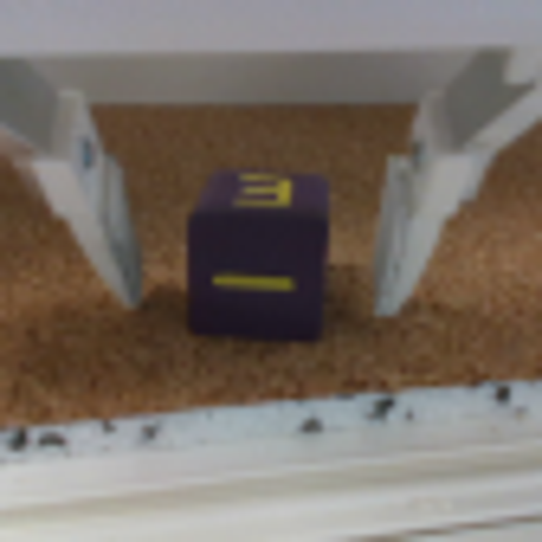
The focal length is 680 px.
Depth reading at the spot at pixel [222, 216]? 16.8 cm
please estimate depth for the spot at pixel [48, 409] 14.9 cm
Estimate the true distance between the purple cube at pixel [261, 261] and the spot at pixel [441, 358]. 5.2 cm
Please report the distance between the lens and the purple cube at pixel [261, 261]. 17.2 cm
